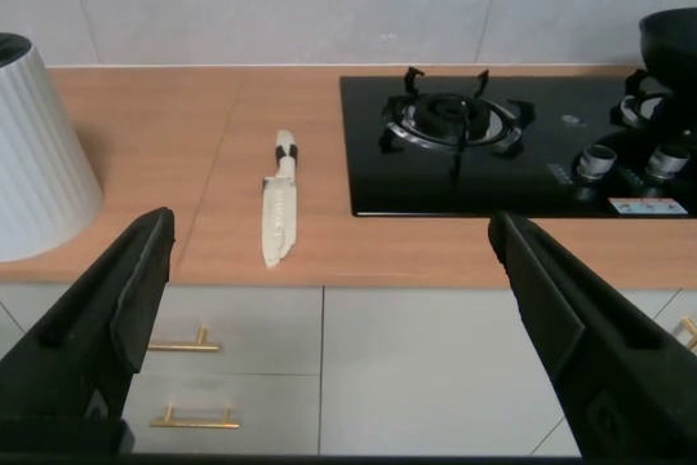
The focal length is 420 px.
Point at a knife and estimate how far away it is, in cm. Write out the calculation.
Location: (279, 212)
Edges: (262, 198), (297, 198)
Size in pixels = 297 − 262 = 35 px
True size ≈ 4.4 cm
Depth = focal length × true size ÷ size in pixels = 420 × 4.4 ÷ 35 = 52.8 cm
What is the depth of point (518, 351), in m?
0.59
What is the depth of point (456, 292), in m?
0.48
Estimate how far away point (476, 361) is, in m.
0.61
